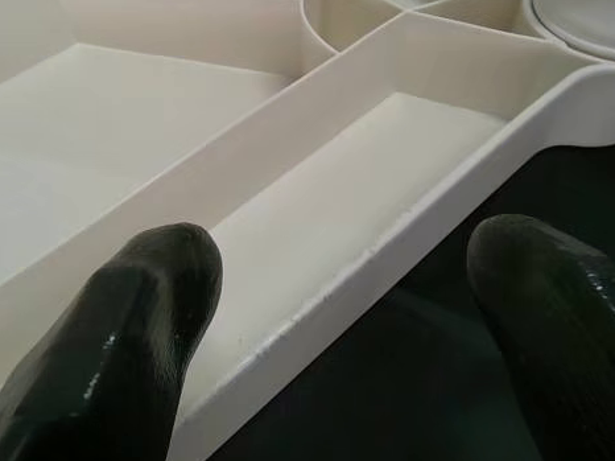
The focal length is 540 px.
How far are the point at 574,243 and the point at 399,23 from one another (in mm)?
117

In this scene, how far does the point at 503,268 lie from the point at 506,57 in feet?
0.345

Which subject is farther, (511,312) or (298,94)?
(298,94)

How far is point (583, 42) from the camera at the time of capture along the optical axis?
0.161 metres

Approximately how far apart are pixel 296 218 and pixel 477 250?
70mm

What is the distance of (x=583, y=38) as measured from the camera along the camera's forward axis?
160 mm

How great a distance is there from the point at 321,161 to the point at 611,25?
0.094 metres

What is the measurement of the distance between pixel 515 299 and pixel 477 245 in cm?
1.8

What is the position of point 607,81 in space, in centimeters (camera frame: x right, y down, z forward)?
(8.8, -4.4, 15.7)

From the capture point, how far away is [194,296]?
87mm

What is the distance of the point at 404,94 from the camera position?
19.1cm

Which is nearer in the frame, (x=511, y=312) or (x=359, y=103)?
(x=511, y=312)

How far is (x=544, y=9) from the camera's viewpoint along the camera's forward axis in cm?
16.9

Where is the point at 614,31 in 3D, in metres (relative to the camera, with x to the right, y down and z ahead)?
(0.090, -0.059, 0.156)

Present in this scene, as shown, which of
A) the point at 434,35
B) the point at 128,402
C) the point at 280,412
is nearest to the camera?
the point at 128,402

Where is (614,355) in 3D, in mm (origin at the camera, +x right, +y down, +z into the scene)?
(35, 14, 62)

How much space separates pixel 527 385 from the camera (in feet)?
0.270

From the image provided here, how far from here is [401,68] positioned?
0.186m

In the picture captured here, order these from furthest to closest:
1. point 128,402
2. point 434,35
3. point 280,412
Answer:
1. point 434,35
2. point 280,412
3. point 128,402

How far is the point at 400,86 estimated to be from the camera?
190 millimetres

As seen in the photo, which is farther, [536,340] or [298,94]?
[298,94]

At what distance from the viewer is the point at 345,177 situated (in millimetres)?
169

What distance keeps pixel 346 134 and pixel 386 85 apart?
24 mm
